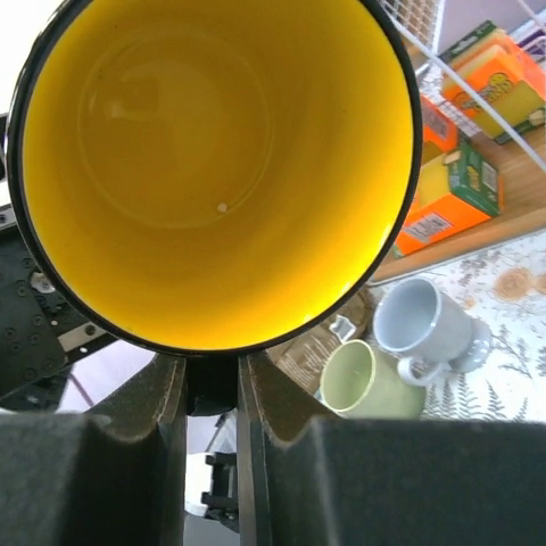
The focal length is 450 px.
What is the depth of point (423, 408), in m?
0.511
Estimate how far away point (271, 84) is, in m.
0.134
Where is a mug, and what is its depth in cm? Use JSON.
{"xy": [380, 398], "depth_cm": 48.4}
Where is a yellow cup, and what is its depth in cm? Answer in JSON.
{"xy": [213, 154], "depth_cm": 14.6}
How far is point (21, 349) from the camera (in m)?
0.225
